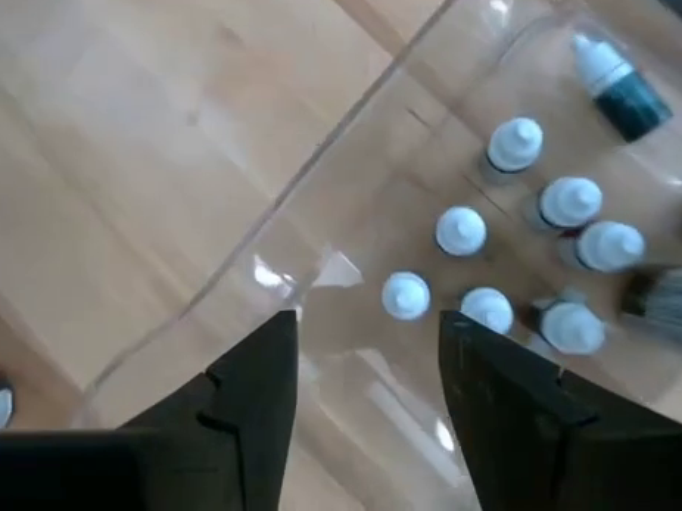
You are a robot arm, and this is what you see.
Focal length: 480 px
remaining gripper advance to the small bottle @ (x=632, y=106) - 98 mm
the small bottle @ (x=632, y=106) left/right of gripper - right
